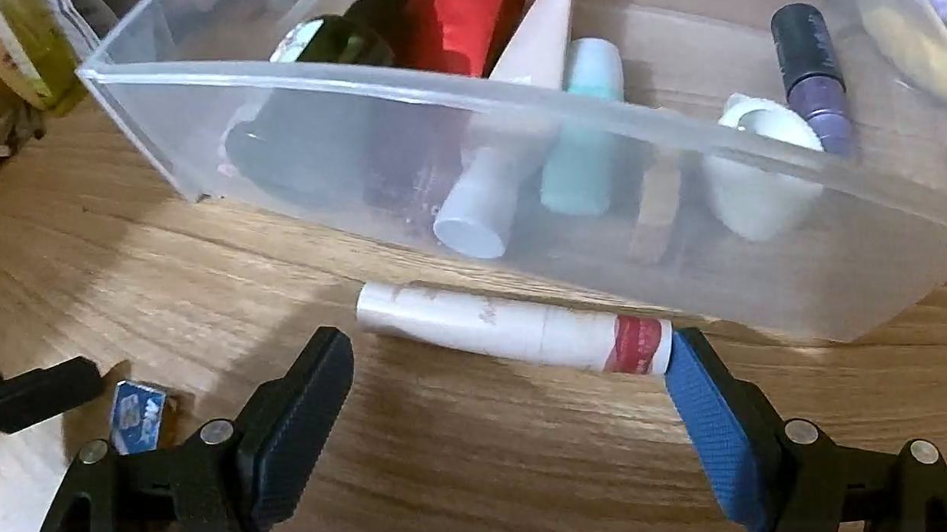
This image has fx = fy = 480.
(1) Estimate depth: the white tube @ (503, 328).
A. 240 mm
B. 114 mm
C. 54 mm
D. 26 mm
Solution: B.
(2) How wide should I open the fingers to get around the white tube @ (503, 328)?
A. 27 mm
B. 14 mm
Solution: B.
